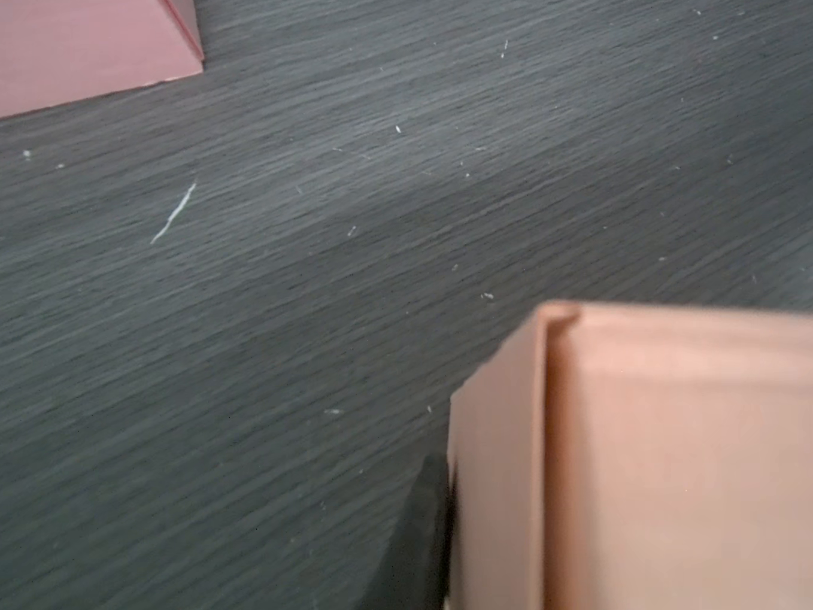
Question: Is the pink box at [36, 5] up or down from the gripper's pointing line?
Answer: You'd move up.

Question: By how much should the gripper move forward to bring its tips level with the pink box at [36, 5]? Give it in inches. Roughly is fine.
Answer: 3 inches or so.

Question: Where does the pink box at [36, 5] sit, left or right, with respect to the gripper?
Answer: I'm going with left.

